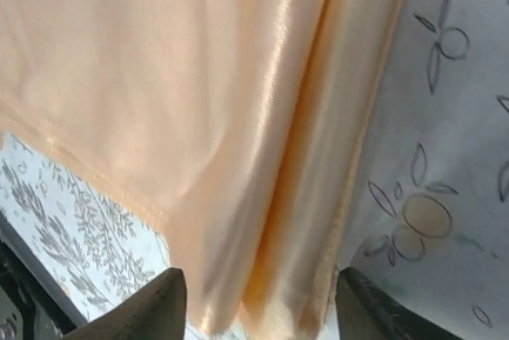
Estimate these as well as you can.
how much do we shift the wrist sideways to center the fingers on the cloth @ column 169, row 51 left 29 millimeters
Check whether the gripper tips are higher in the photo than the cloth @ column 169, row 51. no
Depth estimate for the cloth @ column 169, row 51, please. 160 millimeters
